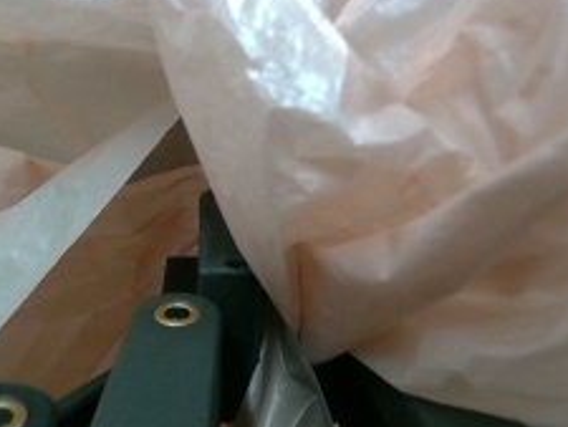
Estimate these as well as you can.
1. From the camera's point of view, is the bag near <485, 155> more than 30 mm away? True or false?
true
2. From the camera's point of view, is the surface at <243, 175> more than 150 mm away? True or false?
false
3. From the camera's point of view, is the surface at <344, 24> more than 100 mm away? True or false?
false
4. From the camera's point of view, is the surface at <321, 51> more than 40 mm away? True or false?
true
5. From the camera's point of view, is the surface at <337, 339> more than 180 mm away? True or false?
false
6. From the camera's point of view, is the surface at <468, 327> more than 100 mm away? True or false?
false
